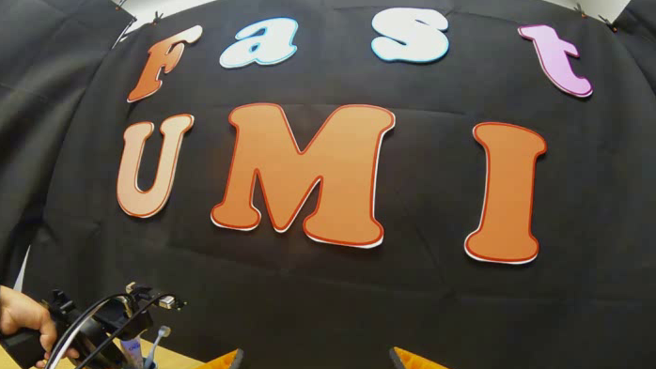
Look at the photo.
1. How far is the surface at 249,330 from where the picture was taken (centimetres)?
The surface at 249,330 sits about 54.2 cm away.
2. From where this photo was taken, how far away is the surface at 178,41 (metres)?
0.847 m or so.
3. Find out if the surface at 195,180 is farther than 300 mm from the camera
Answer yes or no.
yes
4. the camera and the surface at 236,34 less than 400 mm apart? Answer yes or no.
no
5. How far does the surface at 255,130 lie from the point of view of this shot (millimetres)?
It's about 634 mm away.
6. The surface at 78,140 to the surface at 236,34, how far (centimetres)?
Estimated: 65.6 cm.
